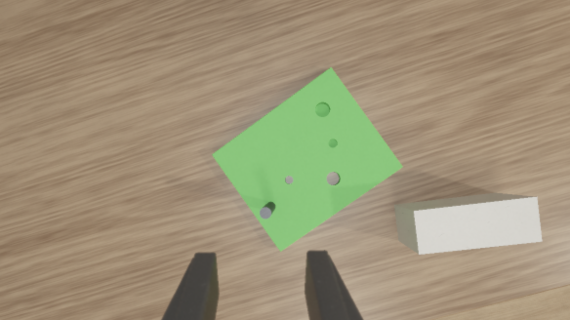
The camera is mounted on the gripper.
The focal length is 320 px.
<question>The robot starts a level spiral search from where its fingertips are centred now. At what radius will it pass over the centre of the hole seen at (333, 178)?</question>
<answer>5 cm</answer>
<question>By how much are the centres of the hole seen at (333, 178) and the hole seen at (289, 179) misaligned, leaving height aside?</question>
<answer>4 cm</answer>
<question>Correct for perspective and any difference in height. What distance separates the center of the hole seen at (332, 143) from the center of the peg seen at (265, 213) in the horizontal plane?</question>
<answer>7 cm</answer>
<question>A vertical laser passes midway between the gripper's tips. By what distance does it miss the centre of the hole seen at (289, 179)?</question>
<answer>3 cm</answer>
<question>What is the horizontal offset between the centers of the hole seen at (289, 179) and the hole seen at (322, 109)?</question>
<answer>6 cm</answer>
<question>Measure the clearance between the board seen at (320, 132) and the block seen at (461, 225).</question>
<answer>2 cm</answer>
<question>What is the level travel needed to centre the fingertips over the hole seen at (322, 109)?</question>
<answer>9 cm</answer>
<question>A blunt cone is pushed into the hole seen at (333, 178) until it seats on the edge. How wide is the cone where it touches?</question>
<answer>1 cm</answer>
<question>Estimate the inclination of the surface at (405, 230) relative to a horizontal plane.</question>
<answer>90°</answer>
